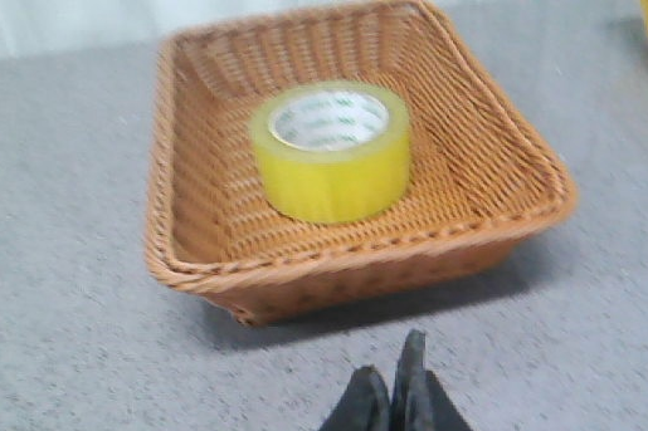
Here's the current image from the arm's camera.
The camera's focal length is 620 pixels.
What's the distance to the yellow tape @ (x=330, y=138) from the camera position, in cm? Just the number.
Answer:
48.2
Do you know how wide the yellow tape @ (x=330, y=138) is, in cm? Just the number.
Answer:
10.2
